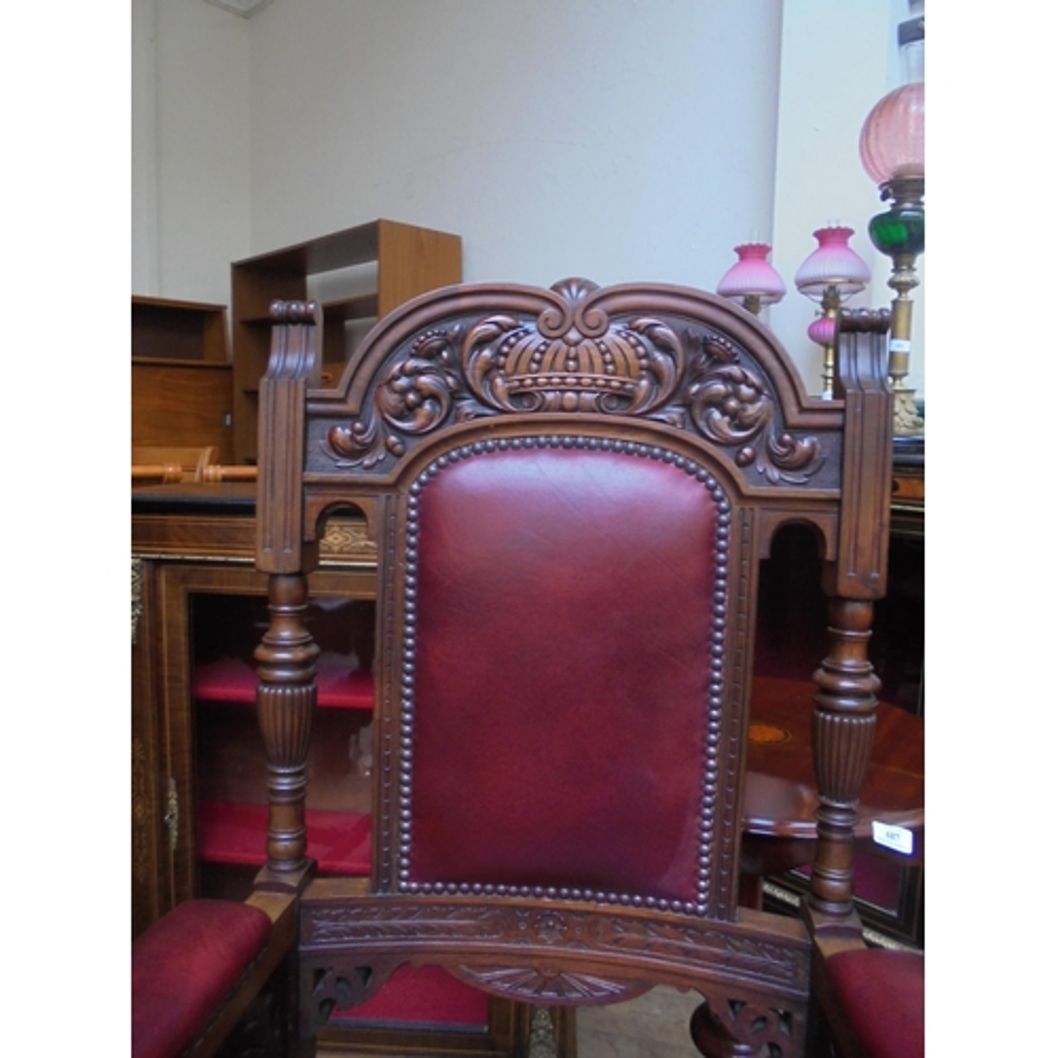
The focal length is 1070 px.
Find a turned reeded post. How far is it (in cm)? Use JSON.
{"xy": [843, 748], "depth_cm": 98.2}
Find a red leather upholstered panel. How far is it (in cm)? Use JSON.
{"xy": [561, 673], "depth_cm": 101.4}
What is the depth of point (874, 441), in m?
0.950
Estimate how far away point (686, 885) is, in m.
1.001
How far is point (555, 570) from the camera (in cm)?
101.0
